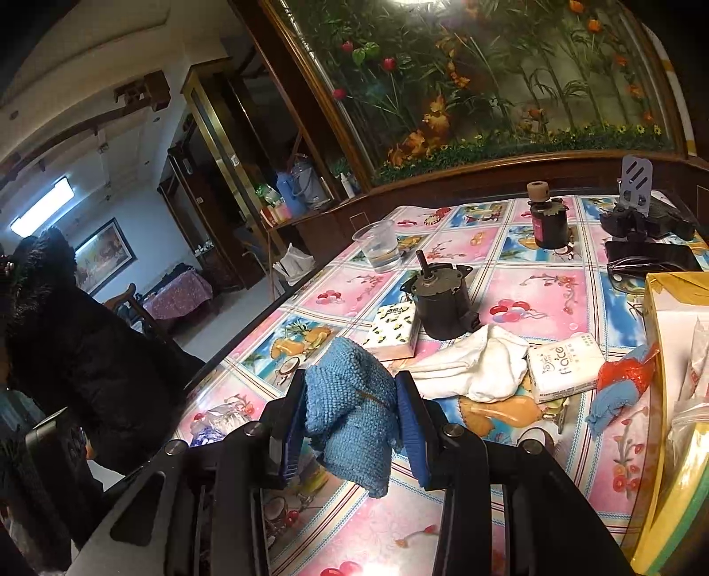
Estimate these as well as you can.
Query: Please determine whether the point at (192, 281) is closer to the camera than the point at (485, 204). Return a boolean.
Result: false
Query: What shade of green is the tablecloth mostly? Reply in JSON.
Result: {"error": "The tablecloth is not mostly green", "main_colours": ["pink", "blue"]}
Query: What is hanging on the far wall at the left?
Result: A framed picture
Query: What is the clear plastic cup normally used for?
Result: It is normally used for holding drinks.
